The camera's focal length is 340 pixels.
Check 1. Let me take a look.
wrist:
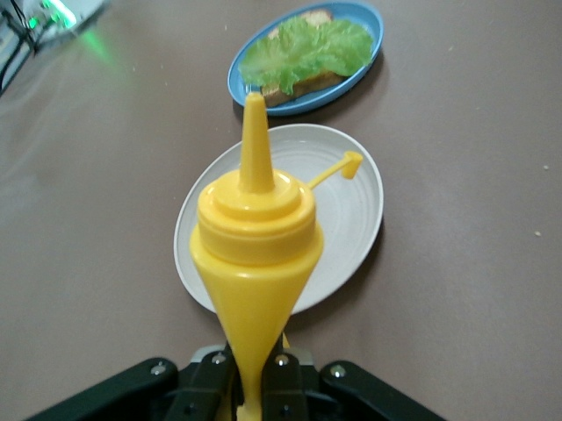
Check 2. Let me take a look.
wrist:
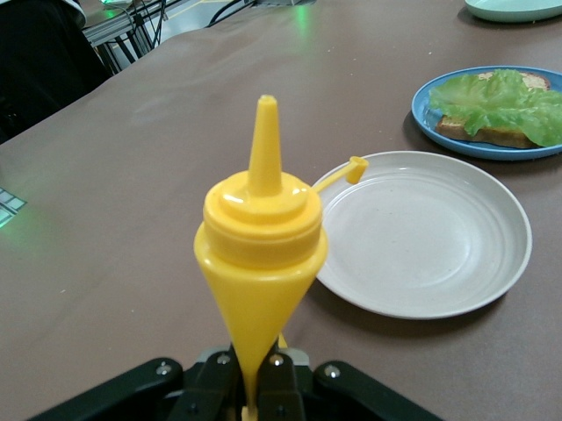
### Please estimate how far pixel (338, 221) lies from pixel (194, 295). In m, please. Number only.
0.159

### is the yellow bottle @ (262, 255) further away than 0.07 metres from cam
Yes.

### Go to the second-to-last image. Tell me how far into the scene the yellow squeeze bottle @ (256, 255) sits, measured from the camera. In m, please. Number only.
0.101

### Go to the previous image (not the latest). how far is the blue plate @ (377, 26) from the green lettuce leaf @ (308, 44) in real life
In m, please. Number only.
0.082

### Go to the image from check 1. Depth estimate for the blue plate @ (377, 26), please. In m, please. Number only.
0.389

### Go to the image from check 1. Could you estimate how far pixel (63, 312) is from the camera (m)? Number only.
0.366

